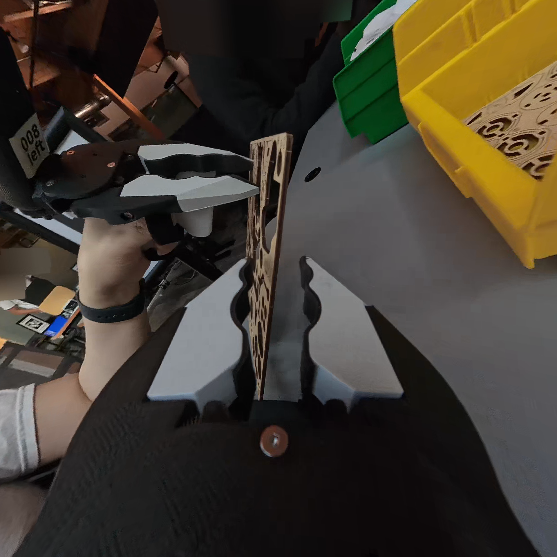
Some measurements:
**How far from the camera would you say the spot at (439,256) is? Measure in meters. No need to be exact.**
Approximately 0.16 m.

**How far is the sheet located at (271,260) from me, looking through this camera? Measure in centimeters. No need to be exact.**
Approximately 13 cm.

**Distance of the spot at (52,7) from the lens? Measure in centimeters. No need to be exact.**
Approximately 311 cm.

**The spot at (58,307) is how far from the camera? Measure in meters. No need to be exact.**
Approximately 2.86 m.

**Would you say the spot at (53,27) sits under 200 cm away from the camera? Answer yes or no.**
No.

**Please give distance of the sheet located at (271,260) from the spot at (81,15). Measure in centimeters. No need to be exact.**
Approximately 616 cm.

